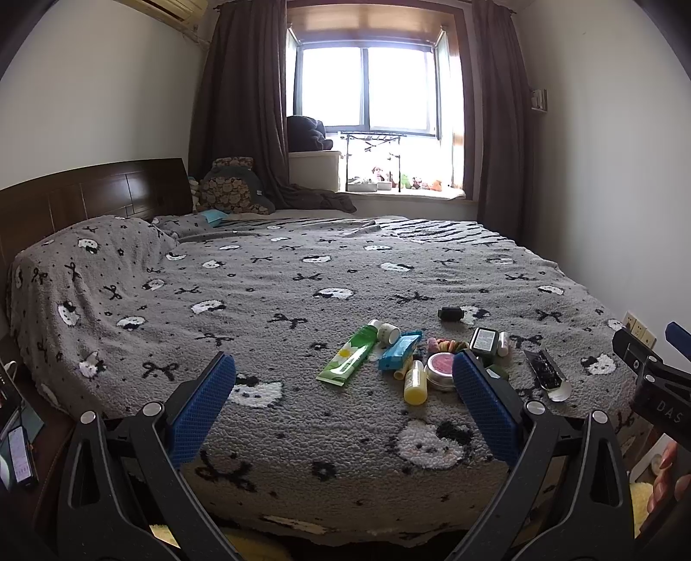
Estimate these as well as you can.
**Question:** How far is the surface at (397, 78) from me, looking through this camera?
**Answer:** 207.1 centimeters.

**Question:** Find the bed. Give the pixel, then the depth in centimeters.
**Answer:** (302, 294), 64.5 centimeters

